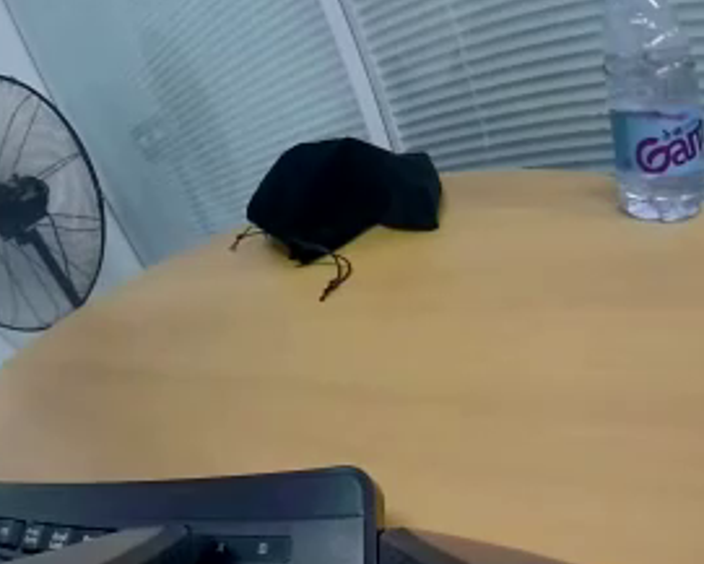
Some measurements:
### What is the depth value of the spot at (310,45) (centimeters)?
Estimated at 65.0 cm.

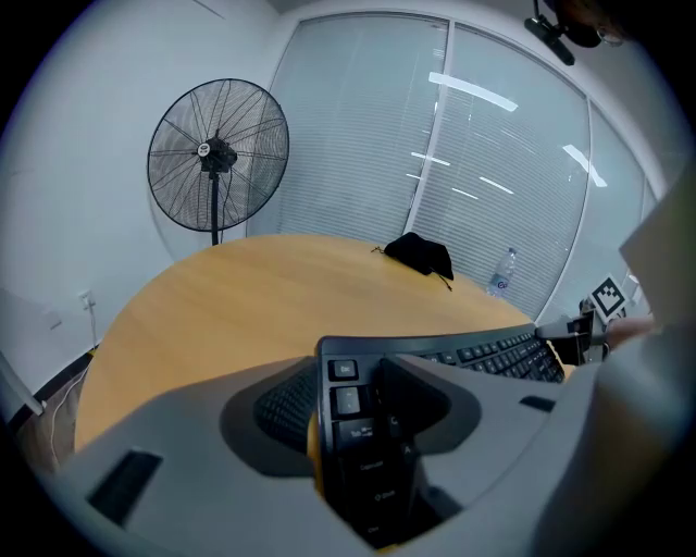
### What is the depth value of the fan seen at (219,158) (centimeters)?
Estimated at 54.5 cm.

